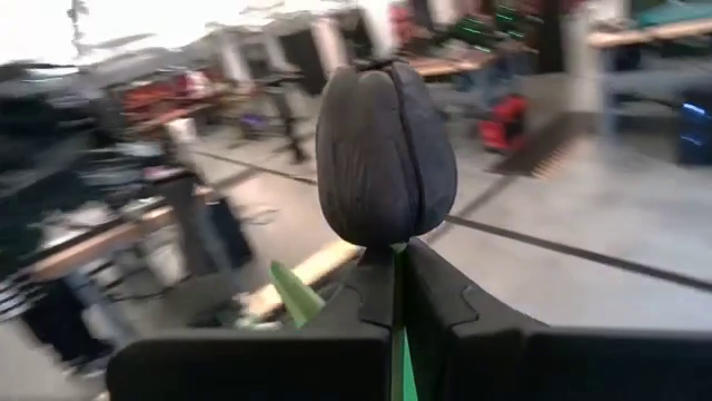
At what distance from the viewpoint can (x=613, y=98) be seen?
2591 millimetres

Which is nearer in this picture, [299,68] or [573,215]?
[573,215]

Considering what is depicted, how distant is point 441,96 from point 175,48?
345.1cm

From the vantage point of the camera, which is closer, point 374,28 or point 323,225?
point 323,225

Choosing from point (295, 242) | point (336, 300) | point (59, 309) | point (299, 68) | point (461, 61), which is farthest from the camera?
point (299, 68)

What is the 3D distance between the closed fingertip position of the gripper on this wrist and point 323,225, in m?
2.982

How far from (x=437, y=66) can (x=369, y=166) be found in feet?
12.411

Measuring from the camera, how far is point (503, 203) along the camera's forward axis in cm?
261.1

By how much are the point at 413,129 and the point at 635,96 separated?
10.223ft

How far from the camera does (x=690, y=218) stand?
1929mm

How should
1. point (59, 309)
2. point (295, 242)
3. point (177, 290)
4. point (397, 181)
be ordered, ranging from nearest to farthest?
point (397, 181), point (59, 309), point (177, 290), point (295, 242)

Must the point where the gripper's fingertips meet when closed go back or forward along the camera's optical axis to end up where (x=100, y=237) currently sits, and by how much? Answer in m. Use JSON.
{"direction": "forward", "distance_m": 1.589}

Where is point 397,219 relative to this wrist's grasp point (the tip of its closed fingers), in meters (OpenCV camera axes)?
(0.001, -0.013, -0.012)

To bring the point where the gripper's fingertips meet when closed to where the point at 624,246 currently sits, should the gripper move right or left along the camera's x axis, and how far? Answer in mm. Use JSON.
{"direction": "right", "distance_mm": 1394}

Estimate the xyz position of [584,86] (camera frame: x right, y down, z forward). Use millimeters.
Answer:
(2599, -1257, 4080)

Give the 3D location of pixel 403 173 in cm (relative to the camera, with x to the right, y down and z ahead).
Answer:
(1.3, -0.6, 9.6)

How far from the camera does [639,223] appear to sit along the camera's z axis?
2017 millimetres

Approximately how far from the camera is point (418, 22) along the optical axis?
4.088 metres

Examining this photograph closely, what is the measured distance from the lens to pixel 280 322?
782 millimetres

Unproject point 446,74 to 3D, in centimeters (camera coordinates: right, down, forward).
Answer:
(84.6, -113.7, 334.1)

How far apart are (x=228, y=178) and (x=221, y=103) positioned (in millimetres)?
1057

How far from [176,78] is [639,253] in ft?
16.738

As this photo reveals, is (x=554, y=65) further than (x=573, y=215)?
Yes

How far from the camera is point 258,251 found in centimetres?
294.9

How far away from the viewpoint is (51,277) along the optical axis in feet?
5.288

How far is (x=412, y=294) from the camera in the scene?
0.084 metres

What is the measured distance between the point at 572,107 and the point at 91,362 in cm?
475.8
